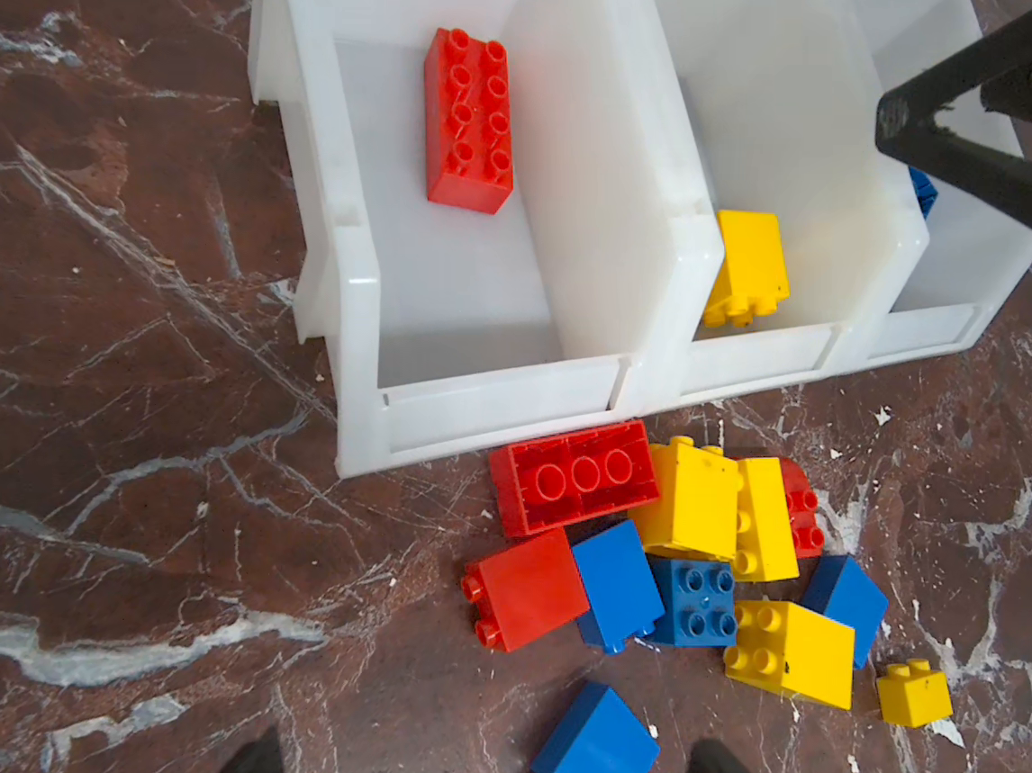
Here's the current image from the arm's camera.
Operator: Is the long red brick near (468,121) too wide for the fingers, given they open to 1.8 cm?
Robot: yes
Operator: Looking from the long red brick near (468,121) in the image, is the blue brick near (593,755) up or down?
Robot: down
